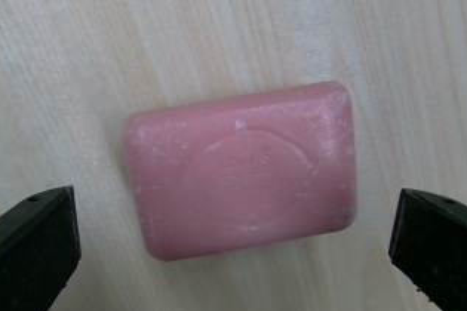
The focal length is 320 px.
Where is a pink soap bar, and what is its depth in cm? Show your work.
Pixel: (242, 169)
Opposite edges: (134, 190), (354, 153)
Size in pixels = sqrt((354 - 134)^2 + (190 - 153)^2) = 223 px
Real size: about 7.4 cm
Depth = focal length * real size / size in pixels = 320 * 7.4 / 223 = 10.6 cm
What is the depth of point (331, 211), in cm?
10.8
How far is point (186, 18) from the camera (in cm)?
11.9
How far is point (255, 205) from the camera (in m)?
0.107
